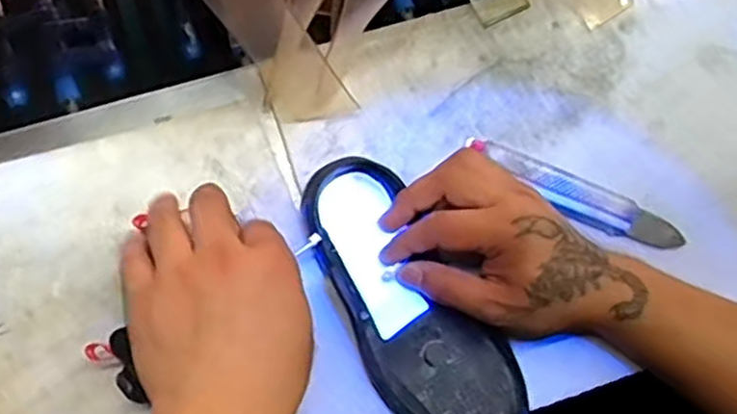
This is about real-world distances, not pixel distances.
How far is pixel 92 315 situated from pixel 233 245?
6.36 inches

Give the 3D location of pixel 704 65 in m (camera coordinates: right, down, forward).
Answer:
(0.262, -0.110, 0.588)

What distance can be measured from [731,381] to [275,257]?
285mm

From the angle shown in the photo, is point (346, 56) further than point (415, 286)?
Yes

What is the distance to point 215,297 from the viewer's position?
367mm

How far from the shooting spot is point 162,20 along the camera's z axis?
0.598 metres

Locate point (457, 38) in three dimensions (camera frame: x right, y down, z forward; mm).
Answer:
(68, -130, 574)

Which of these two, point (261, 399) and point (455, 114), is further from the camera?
point (455, 114)

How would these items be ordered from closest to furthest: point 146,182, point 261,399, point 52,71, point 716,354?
point 261,399
point 716,354
point 146,182
point 52,71

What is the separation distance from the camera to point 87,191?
20.13 inches

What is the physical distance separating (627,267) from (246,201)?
259 mm

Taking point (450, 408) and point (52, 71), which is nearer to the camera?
point (450, 408)

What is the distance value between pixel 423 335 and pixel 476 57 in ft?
0.720

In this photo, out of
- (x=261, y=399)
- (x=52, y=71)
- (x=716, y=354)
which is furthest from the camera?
(x=52, y=71)

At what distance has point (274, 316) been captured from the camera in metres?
0.374

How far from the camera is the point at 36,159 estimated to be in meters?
0.518

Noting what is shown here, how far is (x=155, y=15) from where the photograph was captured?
0.598 metres

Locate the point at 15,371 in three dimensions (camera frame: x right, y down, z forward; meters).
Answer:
(-0.230, 0.107, 0.476)

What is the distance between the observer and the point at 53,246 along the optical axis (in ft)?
1.629

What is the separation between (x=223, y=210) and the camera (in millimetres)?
405

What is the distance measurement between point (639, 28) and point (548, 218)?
8.54 inches

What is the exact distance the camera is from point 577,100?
56.5 cm

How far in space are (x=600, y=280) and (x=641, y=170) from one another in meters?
0.134
